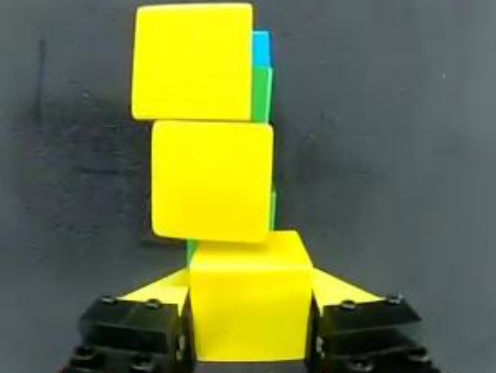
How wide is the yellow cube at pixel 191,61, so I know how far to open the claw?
roughly 30 millimetres

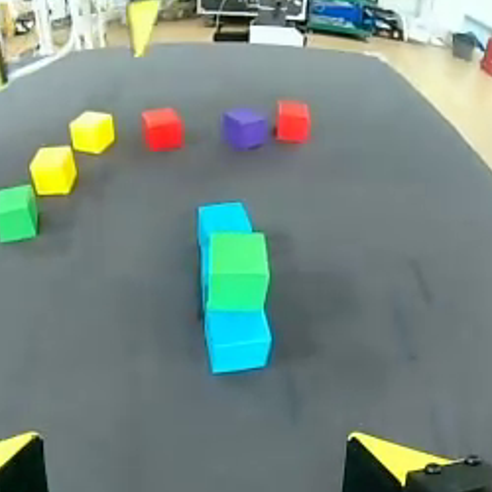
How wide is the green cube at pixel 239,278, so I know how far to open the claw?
roughly 29 millimetres

